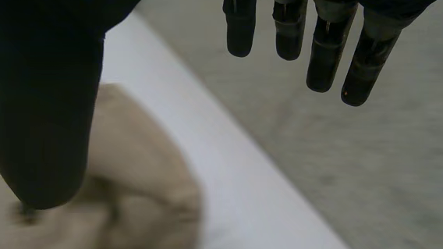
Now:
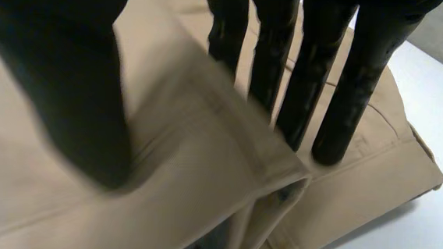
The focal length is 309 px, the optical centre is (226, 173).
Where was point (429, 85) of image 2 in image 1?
[273, 196]
